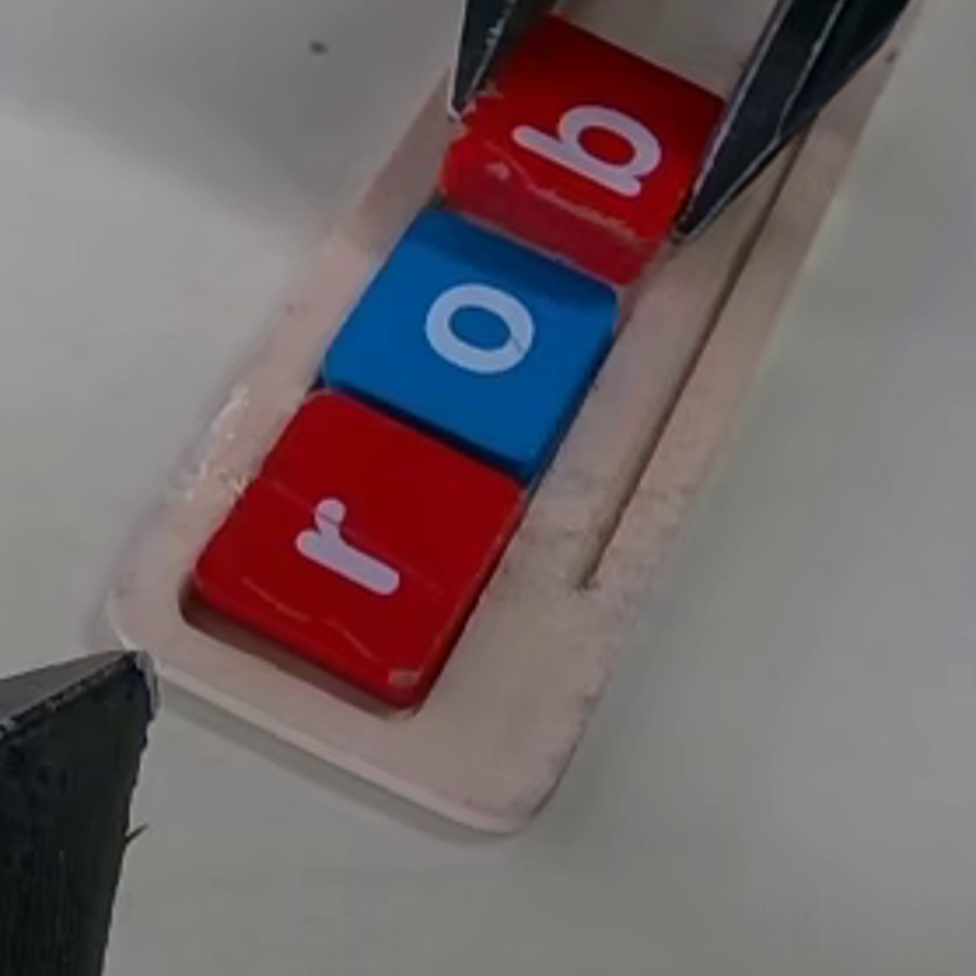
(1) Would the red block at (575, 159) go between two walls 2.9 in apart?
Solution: yes
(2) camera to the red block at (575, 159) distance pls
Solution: About 183 mm from the camera.
